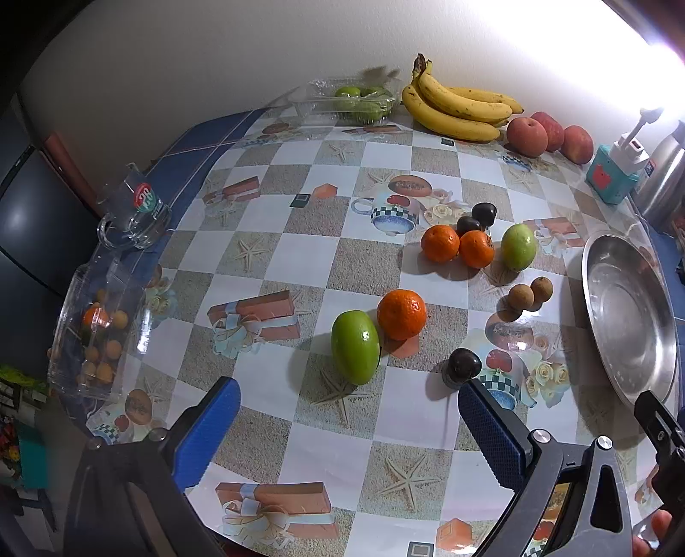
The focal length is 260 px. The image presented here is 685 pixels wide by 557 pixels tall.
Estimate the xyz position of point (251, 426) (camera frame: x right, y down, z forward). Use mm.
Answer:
(-81, 105, 195)

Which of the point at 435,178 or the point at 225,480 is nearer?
the point at 225,480

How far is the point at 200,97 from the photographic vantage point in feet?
1.402

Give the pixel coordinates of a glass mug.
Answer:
(137,210)

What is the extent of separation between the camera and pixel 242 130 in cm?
41.7

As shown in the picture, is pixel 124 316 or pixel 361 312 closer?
pixel 361 312

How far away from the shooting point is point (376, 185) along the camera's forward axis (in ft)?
0.970

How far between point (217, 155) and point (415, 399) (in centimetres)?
49.0

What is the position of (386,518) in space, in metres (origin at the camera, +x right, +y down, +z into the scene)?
(0.030, 0.167, 0.151)

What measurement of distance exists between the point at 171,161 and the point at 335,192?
42.9 cm

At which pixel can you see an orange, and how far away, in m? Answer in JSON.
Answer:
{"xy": [401, 314], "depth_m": 0.190}

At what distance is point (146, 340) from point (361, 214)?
0.291m

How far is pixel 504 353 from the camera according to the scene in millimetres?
197

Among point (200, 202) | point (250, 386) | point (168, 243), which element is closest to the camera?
point (250, 386)

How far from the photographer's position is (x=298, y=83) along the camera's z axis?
0.406m

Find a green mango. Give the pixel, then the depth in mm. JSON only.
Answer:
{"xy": [355, 346], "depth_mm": 184}

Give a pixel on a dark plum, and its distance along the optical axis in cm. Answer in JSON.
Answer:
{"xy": [465, 365], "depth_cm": 18.0}

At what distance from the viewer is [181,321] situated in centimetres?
24.5

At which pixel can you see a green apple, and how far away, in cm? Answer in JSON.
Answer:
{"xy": [518, 247], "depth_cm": 20.5}

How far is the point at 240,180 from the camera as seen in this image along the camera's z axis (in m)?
0.330

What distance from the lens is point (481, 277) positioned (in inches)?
9.12

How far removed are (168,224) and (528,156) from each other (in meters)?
0.583
